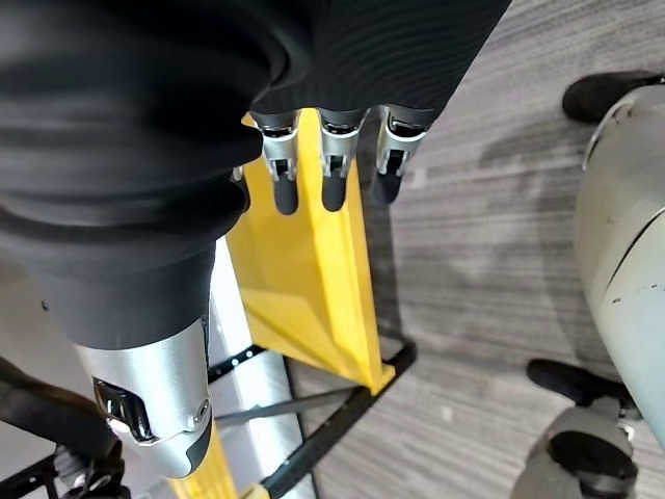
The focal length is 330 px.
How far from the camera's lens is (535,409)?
1.951 ft

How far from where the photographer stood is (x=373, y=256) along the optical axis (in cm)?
71.6

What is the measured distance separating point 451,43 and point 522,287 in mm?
582

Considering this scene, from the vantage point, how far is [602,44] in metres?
0.411

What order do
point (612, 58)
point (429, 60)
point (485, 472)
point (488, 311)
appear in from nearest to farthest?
point (429, 60) < point (612, 58) < point (488, 311) < point (485, 472)

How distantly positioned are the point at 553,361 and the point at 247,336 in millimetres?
679

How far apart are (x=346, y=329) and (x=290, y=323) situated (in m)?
0.155

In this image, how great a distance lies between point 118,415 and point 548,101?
60.1 centimetres

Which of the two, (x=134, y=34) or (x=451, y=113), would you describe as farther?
(x=451, y=113)

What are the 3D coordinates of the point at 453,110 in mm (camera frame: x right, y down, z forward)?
(228, -256, 544)

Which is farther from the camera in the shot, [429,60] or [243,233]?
[243,233]

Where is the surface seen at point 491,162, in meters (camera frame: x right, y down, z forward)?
(0.284, -0.166, 0.529)

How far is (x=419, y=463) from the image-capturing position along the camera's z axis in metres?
0.822

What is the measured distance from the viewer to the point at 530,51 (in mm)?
460

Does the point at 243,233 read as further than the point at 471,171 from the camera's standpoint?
Yes

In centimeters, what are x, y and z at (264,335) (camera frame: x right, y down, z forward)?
(-12.4, 16.8, 79.2)

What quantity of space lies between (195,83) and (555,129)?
0.577 meters

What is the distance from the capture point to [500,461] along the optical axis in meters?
0.670

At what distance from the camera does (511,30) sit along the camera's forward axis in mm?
468

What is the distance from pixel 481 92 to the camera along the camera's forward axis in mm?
512

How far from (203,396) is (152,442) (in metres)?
0.015

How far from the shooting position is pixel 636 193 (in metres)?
0.166

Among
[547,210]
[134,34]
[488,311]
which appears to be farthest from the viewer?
[488,311]
